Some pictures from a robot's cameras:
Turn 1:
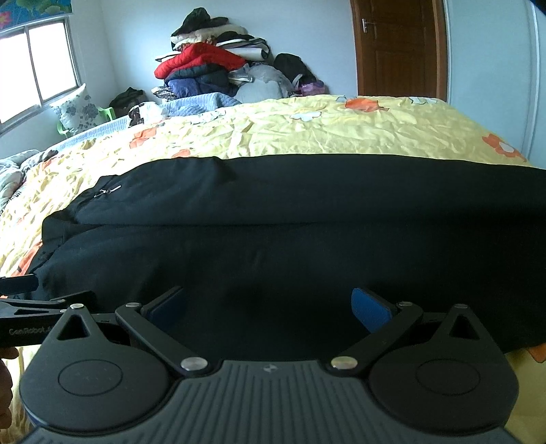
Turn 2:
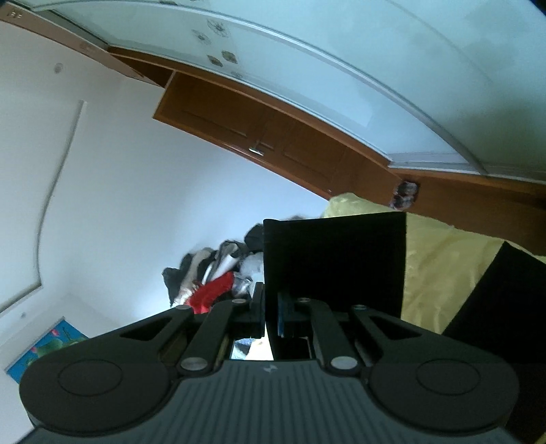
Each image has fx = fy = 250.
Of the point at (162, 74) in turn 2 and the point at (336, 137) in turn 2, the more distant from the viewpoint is the point at (162, 74) in turn 2.
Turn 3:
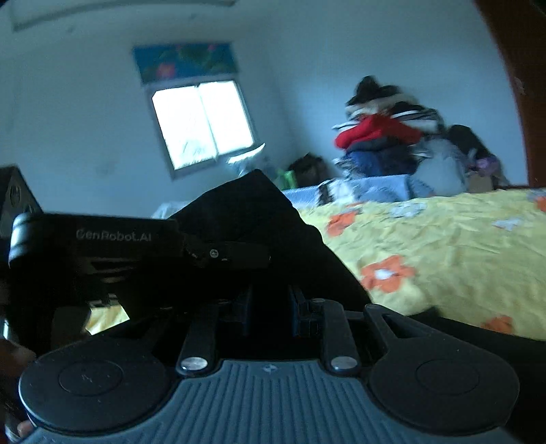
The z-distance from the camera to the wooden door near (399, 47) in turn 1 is 162.8 cm.
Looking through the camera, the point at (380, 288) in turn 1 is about 15.5 cm away.
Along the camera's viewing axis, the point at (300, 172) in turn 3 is 284.3 cm out.
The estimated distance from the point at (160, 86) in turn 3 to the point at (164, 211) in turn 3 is 167.6 cm.
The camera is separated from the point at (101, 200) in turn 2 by 246.3 cm.
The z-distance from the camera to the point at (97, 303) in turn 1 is 16.7 cm.
